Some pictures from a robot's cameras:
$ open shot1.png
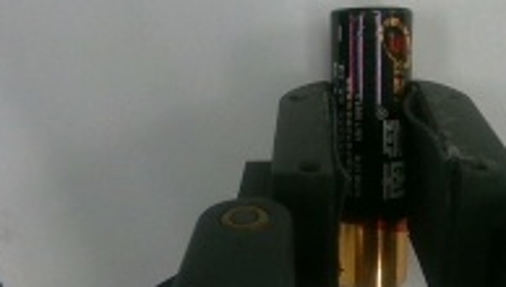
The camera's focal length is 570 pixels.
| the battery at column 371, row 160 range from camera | 8.7 cm. |
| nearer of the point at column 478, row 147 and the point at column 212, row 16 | The point at column 478, row 147. |
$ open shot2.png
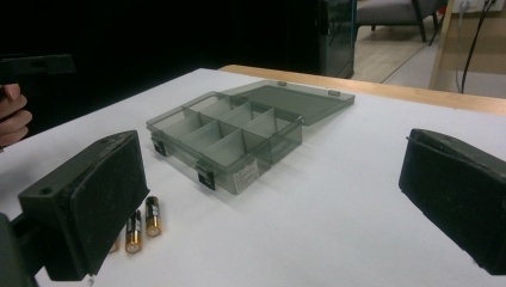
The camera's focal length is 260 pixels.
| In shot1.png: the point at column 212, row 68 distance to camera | 11.2 cm. |
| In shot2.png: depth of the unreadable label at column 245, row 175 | 28.1 cm. |
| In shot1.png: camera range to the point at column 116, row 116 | 11.8 cm. |
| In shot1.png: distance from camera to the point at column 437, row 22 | 10.3 cm. |
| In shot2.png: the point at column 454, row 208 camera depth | 6.7 cm. |
